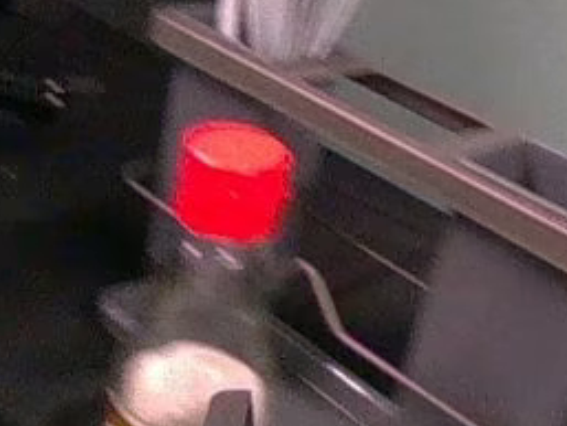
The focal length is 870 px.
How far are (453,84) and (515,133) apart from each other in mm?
626

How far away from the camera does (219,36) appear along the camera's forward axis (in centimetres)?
35.4

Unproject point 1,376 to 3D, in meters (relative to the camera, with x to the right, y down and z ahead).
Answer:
(-0.121, 0.069, 0.402)

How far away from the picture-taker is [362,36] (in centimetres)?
99.8

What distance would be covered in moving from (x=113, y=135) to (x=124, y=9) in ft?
1.255

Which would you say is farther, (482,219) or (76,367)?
(76,367)

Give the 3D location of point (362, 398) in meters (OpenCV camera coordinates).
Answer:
(0.037, 0.082, 0.404)

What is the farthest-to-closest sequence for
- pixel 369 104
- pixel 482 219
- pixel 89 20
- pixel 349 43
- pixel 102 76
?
1. pixel 349 43
2. pixel 89 20
3. pixel 102 76
4. pixel 369 104
5. pixel 482 219

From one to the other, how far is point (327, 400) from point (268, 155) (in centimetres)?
20.4

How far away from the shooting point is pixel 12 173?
0.561m

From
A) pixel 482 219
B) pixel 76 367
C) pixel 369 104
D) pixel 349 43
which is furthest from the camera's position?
pixel 349 43

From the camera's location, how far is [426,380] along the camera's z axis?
321 mm

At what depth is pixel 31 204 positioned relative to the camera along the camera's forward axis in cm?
53.0

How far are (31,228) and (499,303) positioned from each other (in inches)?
12.02

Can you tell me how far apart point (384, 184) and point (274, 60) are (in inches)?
12.43

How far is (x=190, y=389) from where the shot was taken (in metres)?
0.242

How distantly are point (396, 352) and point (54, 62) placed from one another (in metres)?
0.425

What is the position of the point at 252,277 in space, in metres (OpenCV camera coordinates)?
(-0.008, 0.017, 0.249)

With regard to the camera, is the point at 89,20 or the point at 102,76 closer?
the point at 102,76

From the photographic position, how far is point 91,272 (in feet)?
1.575

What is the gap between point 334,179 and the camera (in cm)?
64.4

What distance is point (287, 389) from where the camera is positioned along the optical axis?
1.374 ft

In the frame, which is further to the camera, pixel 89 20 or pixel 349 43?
pixel 349 43
